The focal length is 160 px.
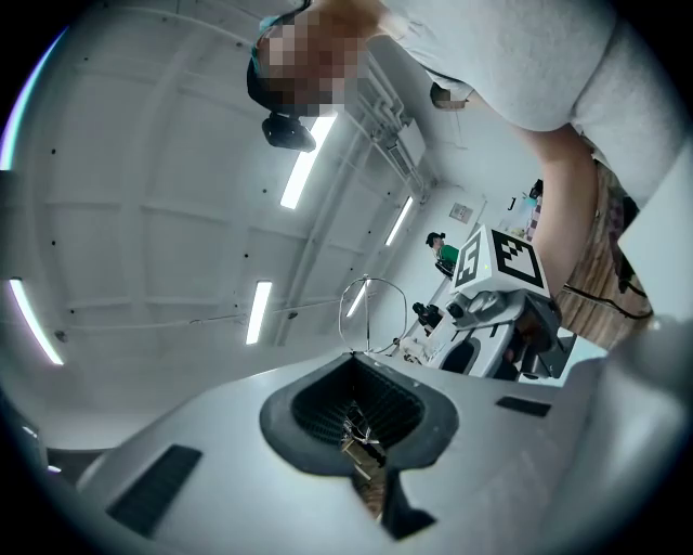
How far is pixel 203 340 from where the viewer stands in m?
2.491

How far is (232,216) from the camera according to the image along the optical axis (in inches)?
79.49

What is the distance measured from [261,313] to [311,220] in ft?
6.159

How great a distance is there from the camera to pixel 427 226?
15.658 ft

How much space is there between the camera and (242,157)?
5.516 ft

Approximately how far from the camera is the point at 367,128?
7.916 feet

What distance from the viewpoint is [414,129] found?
2.666 meters

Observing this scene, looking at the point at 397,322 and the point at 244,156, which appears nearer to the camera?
the point at 244,156

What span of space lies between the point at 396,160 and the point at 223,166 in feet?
10.955

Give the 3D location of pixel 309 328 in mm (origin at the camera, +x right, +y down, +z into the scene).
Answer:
(-1090, 1506, 4364)

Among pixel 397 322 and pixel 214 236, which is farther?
pixel 397 322

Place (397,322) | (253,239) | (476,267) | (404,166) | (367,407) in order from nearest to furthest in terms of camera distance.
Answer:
(367,407), (476,267), (253,239), (404,166), (397,322)

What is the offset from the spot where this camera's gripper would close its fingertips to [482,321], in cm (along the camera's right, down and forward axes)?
(11.6, -1.1, 1.3)

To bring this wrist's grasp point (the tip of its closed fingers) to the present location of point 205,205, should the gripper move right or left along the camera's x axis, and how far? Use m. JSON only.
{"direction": "left", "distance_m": 1.926}

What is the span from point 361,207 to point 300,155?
2.161 meters

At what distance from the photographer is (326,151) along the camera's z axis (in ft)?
7.835

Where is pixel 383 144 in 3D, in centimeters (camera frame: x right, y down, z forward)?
(73.0, -268.0, 279.9)

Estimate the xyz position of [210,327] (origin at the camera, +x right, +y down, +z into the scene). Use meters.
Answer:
(-2.662, 1.024, 2.533)

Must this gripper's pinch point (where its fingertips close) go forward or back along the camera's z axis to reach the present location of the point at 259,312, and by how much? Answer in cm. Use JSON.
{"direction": "forward", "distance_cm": 198.4}

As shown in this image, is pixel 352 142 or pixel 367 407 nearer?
pixel 367 407

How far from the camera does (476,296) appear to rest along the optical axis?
13.9 centimetres

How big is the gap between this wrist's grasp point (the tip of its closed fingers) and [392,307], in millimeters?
5202

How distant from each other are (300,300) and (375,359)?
366.4 centimetres

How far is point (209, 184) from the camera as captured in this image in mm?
1587

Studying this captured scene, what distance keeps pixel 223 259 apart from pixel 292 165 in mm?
1846

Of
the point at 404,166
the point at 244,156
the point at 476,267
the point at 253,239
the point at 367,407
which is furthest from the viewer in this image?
the point at 404,166

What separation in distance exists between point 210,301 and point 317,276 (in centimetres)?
221.2
